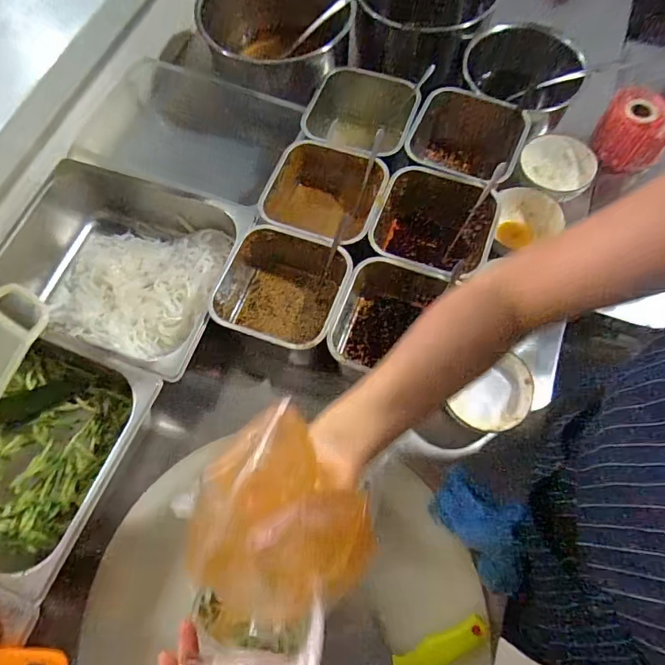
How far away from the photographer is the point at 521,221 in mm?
748

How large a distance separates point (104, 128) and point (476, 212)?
69.2 cm

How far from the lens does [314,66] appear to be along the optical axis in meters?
0.767

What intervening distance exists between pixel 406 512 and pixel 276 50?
0.851 meters

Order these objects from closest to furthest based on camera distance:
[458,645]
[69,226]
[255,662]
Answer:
[255,662], [458,645], [69,226]

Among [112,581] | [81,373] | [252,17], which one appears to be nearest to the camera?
[112,581]

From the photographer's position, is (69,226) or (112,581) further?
(69,226)

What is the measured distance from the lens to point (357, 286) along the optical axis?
0.640 meters

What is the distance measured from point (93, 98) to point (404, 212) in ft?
1.930

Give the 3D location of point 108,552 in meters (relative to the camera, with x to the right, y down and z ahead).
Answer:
(-0.281, 0.275, 0.583)

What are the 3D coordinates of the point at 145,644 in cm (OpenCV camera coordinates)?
(-22.5, 37.5, 56.1)

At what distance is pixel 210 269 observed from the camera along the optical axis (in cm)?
68.5

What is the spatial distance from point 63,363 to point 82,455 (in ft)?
0.428

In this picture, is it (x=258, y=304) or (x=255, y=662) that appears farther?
(x=258, y=304)

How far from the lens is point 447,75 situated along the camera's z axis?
2.906 ft

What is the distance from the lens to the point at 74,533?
1.688ft

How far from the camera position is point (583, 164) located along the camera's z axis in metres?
0.759

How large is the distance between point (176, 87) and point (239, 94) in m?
0.118

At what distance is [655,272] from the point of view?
354 millimetres

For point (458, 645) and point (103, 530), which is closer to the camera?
point (458, 645)

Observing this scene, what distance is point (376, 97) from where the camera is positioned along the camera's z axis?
0.820 metres

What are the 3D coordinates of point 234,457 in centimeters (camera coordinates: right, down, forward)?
(-7.0, 9.0, 33.5)

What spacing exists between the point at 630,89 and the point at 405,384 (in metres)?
0.695
